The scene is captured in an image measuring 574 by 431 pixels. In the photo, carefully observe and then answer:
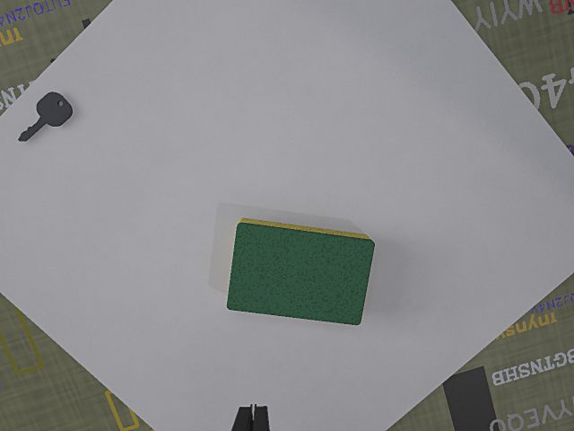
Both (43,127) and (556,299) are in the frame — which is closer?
(43,127)

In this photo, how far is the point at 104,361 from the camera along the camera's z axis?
14.48 inches

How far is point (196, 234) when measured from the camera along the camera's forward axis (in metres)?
0.353

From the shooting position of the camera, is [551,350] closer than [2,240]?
No

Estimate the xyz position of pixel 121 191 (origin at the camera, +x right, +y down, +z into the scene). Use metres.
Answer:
(-0.129, -0.019, 0.345)

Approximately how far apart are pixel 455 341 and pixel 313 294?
138 mm

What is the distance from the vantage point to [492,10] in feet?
1.095

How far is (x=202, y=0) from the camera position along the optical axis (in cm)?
32.4

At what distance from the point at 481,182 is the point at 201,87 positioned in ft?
0.762

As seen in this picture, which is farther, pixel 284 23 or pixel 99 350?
pixel 99 350

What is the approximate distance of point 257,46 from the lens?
330 millimetres

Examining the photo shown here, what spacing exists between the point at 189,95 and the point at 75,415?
0.934 ft

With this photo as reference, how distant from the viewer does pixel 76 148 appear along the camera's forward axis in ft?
1.109

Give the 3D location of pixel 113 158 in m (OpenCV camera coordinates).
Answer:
(-0.134, -0.044, 0.340)

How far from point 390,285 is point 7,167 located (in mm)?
316

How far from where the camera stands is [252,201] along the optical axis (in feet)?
1.148

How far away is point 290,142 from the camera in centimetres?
34.3
